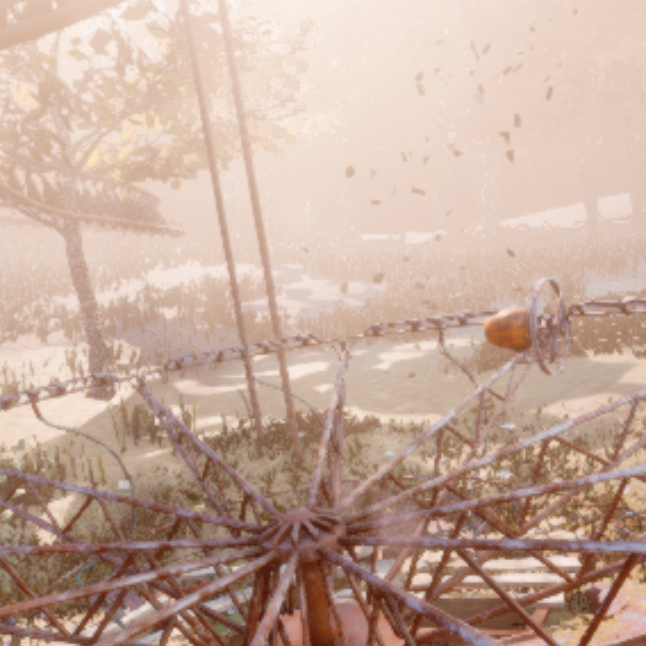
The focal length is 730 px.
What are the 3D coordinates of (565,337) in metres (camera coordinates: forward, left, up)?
(7.39, -2.48, -0.17)

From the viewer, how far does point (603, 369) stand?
66.7 ft

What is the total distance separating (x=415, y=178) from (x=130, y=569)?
6417 centimetres

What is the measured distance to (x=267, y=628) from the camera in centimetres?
325

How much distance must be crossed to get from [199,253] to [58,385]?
4801 centimetres

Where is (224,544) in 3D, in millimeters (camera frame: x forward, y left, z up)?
(4575, 623, -1412)

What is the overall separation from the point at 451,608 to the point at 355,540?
14.1ft

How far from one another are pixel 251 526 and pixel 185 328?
3142 centimetres

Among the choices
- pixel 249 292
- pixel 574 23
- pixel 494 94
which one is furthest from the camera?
pixel 494 94

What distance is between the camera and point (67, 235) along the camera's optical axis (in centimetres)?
2582

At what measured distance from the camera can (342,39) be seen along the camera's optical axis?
5544cm

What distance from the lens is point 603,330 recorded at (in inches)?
945

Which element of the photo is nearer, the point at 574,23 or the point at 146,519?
the point at 146,519

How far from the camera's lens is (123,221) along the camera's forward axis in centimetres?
2830

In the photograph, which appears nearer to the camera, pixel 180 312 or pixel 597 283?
pixel 180 312

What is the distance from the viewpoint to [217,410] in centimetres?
2330

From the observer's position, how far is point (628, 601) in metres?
7.87

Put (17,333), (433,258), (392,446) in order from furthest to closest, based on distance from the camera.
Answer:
(433,258), (17,333), (392,446)

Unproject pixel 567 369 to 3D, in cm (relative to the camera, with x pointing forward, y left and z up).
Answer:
(2101, -714, -140)

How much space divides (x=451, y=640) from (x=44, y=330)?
2879 centimetres

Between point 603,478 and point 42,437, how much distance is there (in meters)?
20.9

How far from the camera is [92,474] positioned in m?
16.4

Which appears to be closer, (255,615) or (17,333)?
(255,615)
